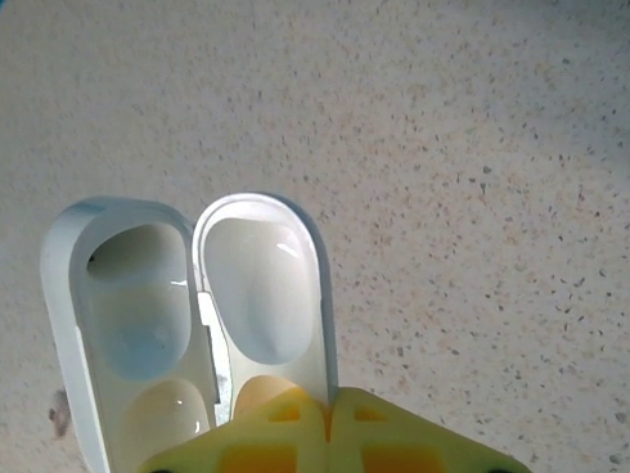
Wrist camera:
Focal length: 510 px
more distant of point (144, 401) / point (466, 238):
point (466, 238)
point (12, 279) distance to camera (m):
0.43
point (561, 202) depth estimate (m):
0.24
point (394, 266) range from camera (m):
0.27
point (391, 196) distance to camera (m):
0.29
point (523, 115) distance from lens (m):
0.26
